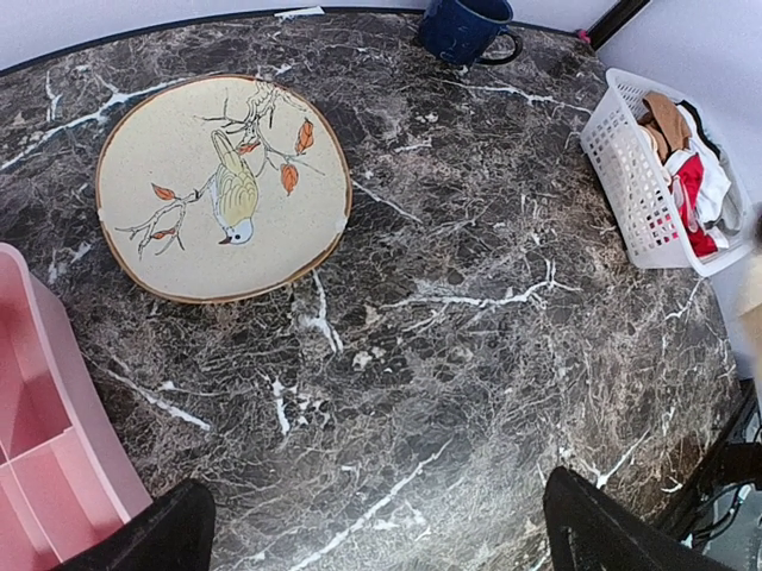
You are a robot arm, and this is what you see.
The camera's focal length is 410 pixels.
If the right side of the image is trimmed away right up to the gripper, is the dark mug removed? yes
To extend this photo's scene beyond the dark mug, continuing away from the gripper, should I add canvas on the left or right edge? right
If the image were rotated a full 360 degrees, which side would the round bird-patterned plate at column 226, row 184 be on, right or left? left
